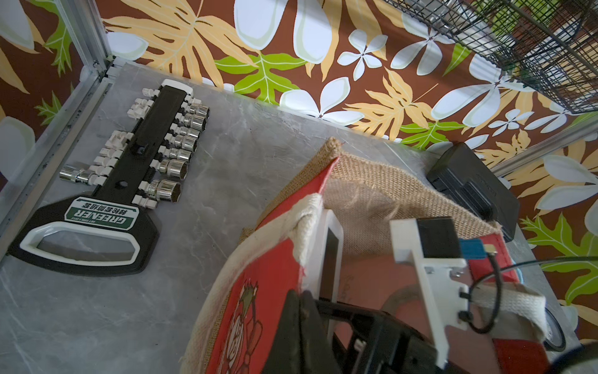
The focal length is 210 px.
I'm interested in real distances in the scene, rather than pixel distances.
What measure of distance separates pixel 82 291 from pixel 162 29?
1.337 ft

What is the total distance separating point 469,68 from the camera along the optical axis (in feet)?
1.51

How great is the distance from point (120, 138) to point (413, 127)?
2.206ft

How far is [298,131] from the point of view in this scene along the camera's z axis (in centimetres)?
48.4

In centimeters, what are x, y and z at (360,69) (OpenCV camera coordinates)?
(13.6, -23.7, 45.5)

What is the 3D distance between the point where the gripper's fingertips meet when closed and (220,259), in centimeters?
24.5

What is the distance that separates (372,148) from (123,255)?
0.54 m

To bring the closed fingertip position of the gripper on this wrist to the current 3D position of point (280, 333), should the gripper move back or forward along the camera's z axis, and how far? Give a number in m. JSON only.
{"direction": "back", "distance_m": 0.026}

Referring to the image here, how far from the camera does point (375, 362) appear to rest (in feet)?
0.36

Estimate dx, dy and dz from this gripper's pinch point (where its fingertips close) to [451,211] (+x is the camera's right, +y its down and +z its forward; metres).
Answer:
(0.123, -0.031, 0.072)

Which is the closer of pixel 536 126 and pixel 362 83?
pixel 362 83

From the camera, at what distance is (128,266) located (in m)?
0.25

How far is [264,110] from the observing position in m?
0.47

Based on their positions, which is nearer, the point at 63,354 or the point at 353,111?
the point at 63,354

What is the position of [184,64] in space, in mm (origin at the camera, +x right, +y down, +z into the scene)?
(-238, -236, 438)

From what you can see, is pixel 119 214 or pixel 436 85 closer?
pixel 119 214

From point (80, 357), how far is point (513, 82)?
880 millimetres

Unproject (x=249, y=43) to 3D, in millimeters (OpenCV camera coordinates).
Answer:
(-95, -258, 407)

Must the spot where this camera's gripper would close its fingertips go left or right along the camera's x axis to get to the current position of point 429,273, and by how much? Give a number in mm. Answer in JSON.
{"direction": "right", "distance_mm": 90}

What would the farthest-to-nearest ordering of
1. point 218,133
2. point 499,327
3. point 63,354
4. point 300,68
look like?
point 300,68
point 218,133
point 63,354
point 499,327

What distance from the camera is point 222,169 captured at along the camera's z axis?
37.1 cm

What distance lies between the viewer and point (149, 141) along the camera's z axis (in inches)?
12.81

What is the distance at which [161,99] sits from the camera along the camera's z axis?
1.206 ft

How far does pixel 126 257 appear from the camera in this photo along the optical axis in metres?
0.26

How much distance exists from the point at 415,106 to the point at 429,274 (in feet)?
1.69

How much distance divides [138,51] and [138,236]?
14.14 inches

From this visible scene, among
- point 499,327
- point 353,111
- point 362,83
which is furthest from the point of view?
point 353,111
